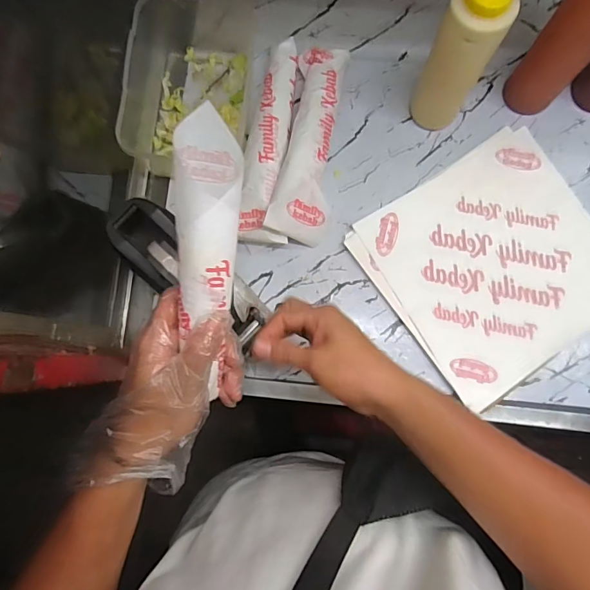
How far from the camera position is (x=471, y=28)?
1.251 ft

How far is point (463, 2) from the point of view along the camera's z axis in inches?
14.89

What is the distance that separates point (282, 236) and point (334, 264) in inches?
2.87

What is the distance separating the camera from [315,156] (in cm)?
51.1

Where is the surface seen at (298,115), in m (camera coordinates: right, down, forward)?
(0.004, -0.218, 0.531)

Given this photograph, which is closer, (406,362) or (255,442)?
(406,362)

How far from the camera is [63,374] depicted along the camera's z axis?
0.389m

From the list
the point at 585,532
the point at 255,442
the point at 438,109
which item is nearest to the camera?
the point at 585,532

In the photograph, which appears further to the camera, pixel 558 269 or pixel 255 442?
pixel 255 442

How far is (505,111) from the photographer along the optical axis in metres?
0.542

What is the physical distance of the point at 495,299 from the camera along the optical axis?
0.512 meters

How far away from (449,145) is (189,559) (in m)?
0.522

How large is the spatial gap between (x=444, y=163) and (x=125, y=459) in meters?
0.471

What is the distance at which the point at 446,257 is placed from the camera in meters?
0.520

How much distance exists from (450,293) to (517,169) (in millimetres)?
170

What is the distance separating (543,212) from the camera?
0.517 metres

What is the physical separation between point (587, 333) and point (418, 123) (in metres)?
0.316

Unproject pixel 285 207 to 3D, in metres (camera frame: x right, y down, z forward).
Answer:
(-0.011, -0.098, 0.489)

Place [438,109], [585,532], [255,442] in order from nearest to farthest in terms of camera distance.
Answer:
[585,532] < [438,109] < [255,442]

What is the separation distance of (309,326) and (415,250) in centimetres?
20.5

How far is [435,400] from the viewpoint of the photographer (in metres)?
0.350

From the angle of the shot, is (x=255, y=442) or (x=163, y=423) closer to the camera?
(x=163, y=423)

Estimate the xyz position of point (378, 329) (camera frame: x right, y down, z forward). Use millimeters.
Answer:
(99, 41, 519)
